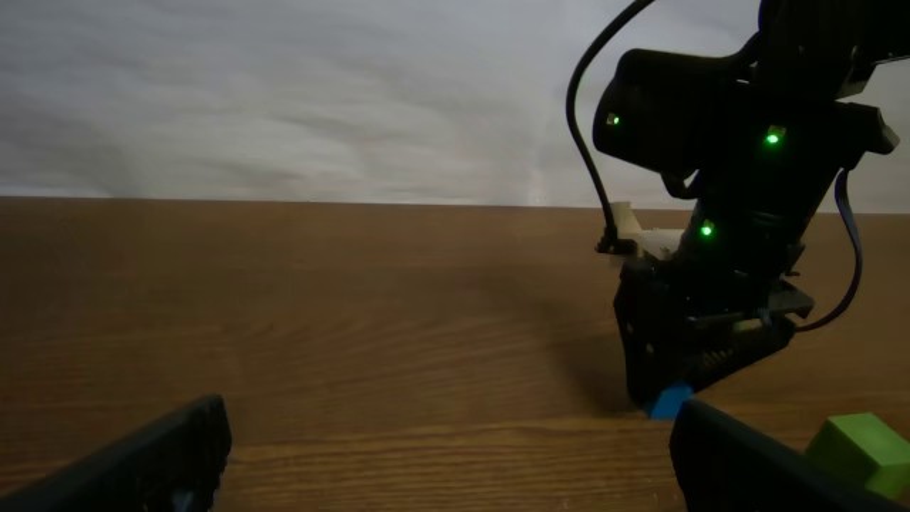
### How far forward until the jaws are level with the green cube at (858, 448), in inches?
Approximately 3.7 in.

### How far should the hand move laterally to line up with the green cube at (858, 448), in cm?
Right by 18.8 cm.

